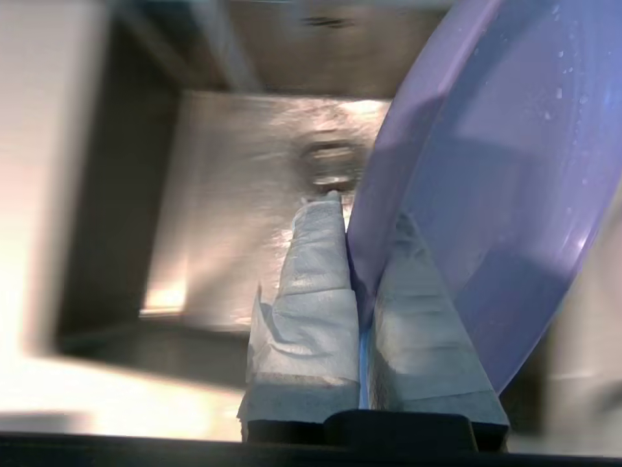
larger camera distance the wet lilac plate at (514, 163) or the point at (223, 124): the point at (223, 124)
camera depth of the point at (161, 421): 400 mm
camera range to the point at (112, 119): 511 mm
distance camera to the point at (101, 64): 482 mm
